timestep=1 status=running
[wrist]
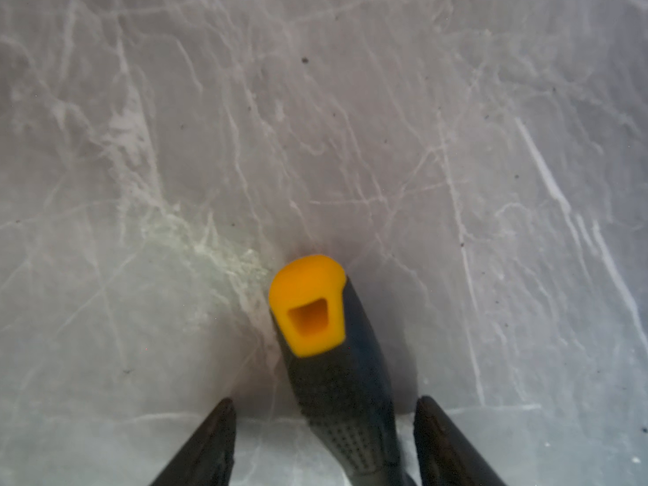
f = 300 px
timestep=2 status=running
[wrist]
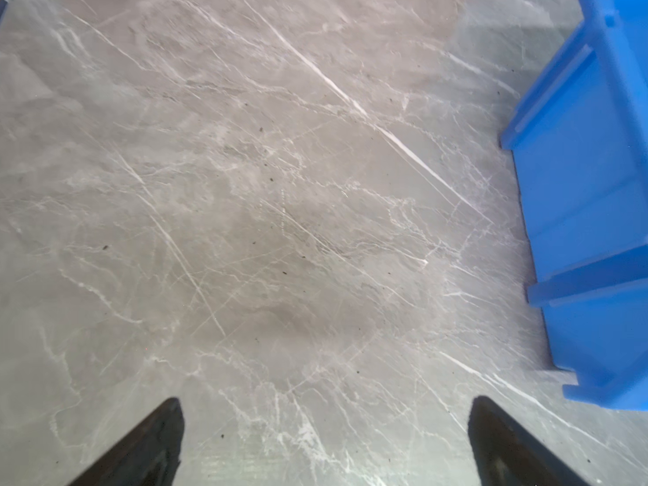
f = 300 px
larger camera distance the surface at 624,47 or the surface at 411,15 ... surface at 411,15
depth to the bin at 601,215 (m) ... 0.173
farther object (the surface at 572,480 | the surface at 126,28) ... surface at 126,28
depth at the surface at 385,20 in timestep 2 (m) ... 0.332
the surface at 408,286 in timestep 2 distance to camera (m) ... 0.237
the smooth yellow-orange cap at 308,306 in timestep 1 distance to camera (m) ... 0.071
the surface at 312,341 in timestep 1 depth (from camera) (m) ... 0.070
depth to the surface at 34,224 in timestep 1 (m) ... 0.088
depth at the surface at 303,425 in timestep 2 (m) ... 0.208
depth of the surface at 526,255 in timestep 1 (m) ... 0.094
